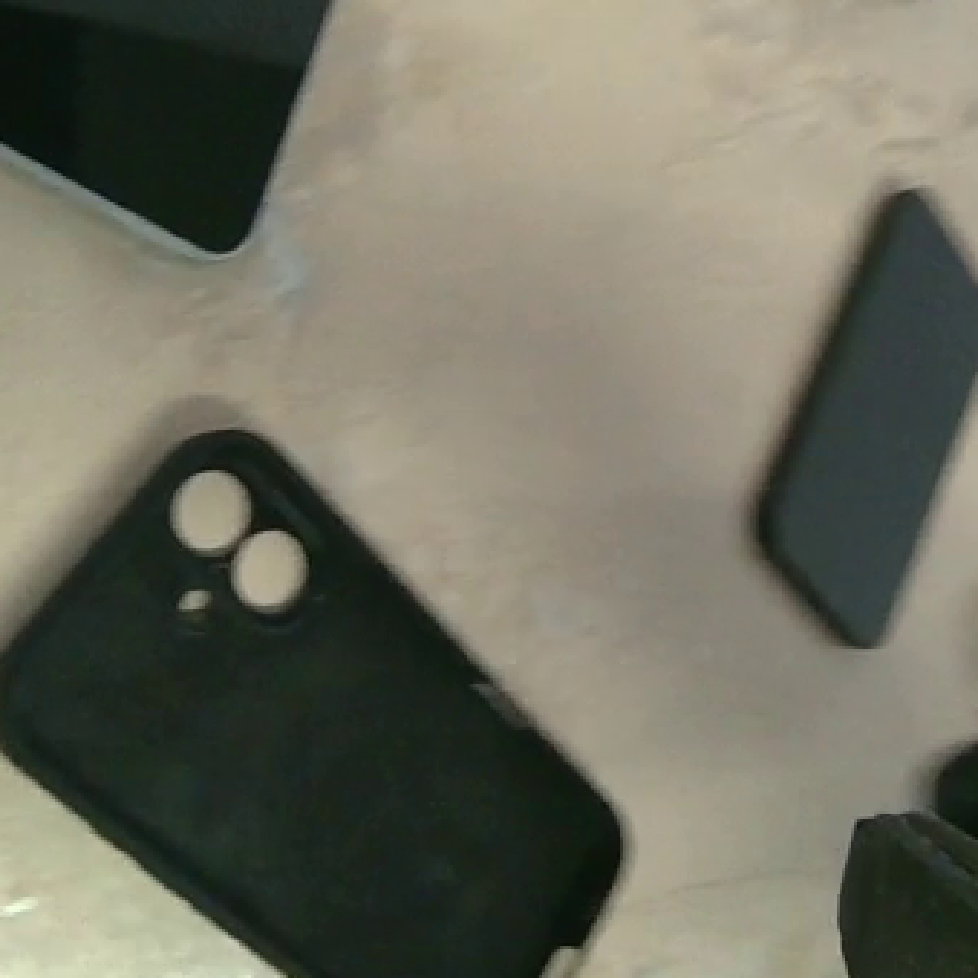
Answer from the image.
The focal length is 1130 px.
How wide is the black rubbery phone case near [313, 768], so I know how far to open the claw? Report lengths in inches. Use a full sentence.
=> The black rubbery phone case near [313, 768] is approximately 3.1 inches in width.
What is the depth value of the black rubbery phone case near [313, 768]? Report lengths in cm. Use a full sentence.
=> From the viewpoint of this photo, the black rubbery phone case near [313, 768] is 23.2 centimeters away.
